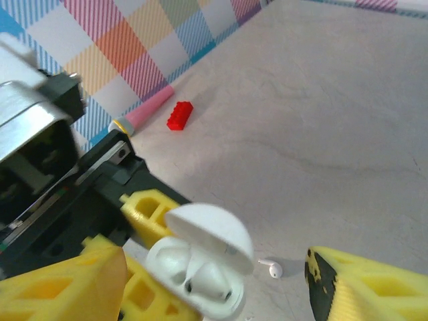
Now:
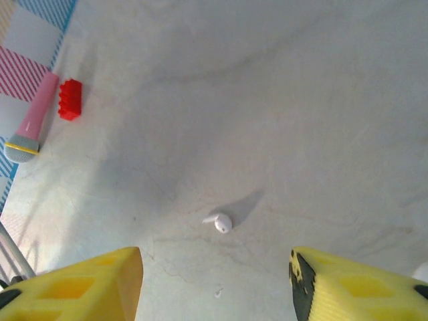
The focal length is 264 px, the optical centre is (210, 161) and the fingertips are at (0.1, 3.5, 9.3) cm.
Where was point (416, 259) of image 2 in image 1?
out of view
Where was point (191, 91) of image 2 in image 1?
[285, 165]
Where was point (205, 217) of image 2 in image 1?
[261, 259]
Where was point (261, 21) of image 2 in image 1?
[359, 146]
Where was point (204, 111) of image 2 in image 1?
[291, 184]
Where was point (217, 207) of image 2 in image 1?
[273, 257]
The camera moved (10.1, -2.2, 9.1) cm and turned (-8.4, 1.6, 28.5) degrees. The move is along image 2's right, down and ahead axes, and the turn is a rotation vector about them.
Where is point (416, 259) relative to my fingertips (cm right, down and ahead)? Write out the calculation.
Same point in image 1: out of view, so can't triangulate
Estimated depth ≈ 16.8 cm
Right of the camera = (x - centre x) * depth / focal length = (416 - 210) * 16.8 / 264 = 13.1 cm
Down from the camera = (y - centre y) * depth / focal length = (259 - 161) * 16.8 / 264 = 6.2 cm
From the fingertips = (right, down, depth) - fingertips = (13.1, 6.2, 16.8) - (0.1, 3.5, 9.3) = (13.0, 2.7, 7.5) cm
If I closed now, would that point be between the fingertips? no
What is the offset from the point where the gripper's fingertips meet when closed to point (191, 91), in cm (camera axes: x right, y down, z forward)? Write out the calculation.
Same point in image 1: (285, 165)
Lens distortion: small
Corrected for the turn = (285, 165) rotated by (8.4, -1.6, -28.5) degrees = (262, 93)
Parallax in x = 262 - 191 = 71 px
Pixels from centre = 262 - 210 = 52 px
Depth = (focal length * move right - pixels from centre * move ahead) / parallax = (264 * 10.1 - 52 * 9.1) / 71 = (2666.4 - 473.2) / 71 = 2193.2 / 71 = 30.9 cm
Right of the camera = (x - centre x) * depth / focal length = (191 - 210) * 30.9 / 264 = -2.2 cm
Down from the camera = (y - centre y) * depth / focal length = (91 - 161) * 30.9 / 264 = -8.2 cm
From the fingertips = (right, down, depth) - fingertips = (-2.2, -8.2, 30.9) - (0.1, 3.5, 9.3) = (-2.3, -11.7, 21.6) cm
If I closed now, would that point be between the fingertips? no
